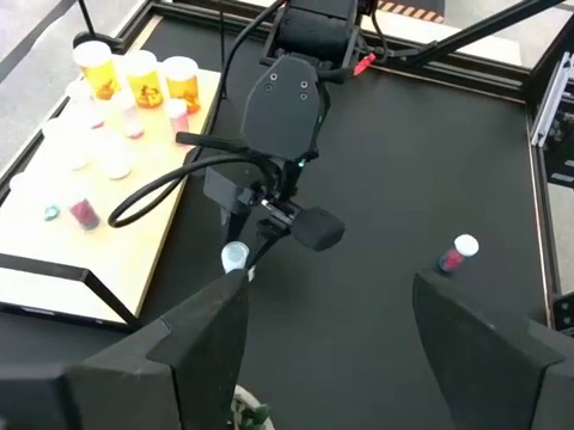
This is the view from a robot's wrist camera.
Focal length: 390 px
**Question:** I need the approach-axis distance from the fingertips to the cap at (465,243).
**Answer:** 335 mm ahead.

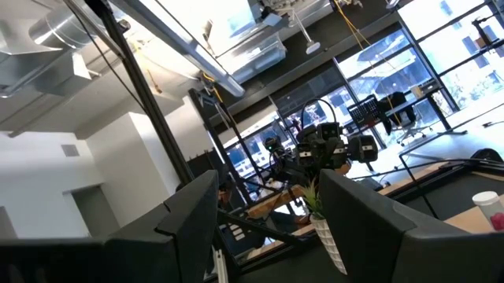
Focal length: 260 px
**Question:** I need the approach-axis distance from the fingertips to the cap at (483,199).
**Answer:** 223 mm ahead.

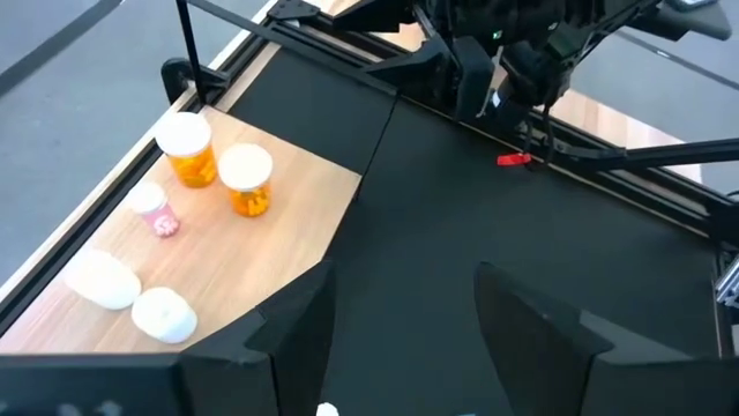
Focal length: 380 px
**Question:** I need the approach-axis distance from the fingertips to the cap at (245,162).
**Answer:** 223 mm ahead.

